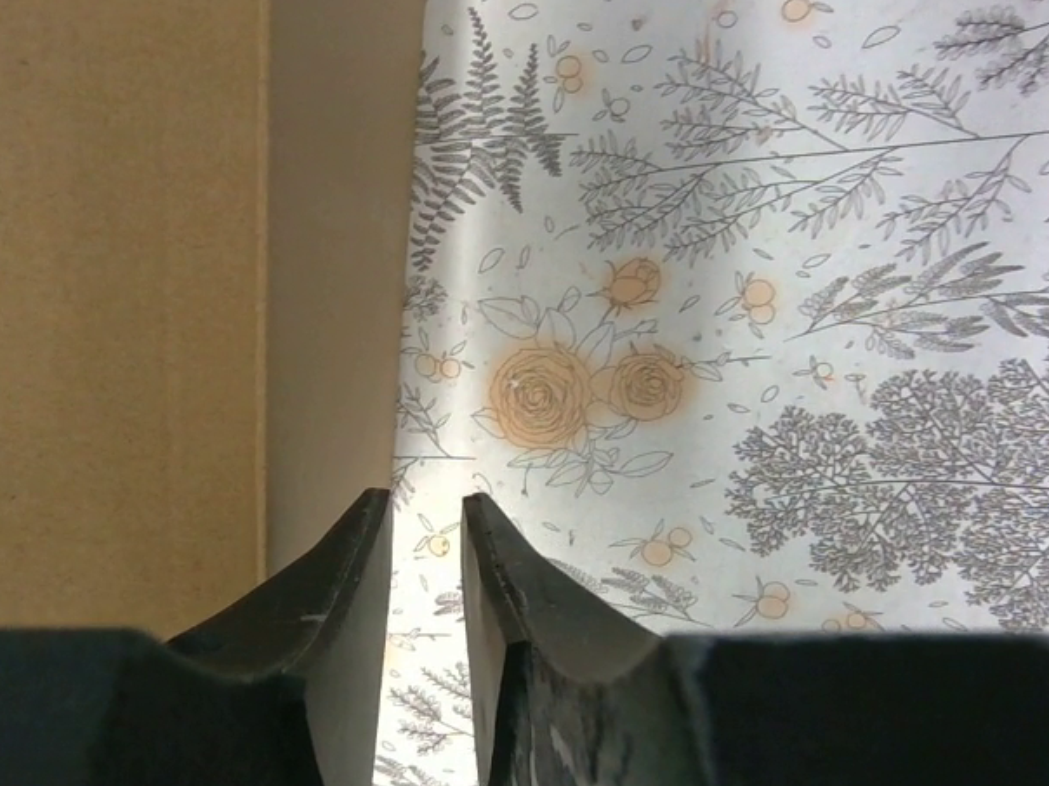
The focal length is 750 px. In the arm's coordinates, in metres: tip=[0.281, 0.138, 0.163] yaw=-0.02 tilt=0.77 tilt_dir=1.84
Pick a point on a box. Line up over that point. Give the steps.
Box: pixel (33, 307)
Spot straight below the gripper: (533, 407)
Offset right in the image ≈ -0.065 m
Offset up in the image ≈ 0.041 m
Image right, in the arm's axes = (cos(yaw), sin(yaw)) = (cos(-0.02), sin(-0.02)) = (1.000, -0.020)
Image up, in the arm's axes = (-sin(yaw), cos(yaw)) = (0.020, 1.000)
Move = offset right × image right + offset up × image up = -0.065 × (1.000, -0.020) + 0.041 × (0.020, 1.000) = (-0.064, 0.042) m
New position = tip + move = (0.281, 0.138) + (-0.064, 0.042) = (0.217, 0.180) m
Length of the move = √((-0.064)² + 0.042²) = 0.077 m
Lined up to begin with (within 0.02 m)? 0.077 ≥ 0.02, so no
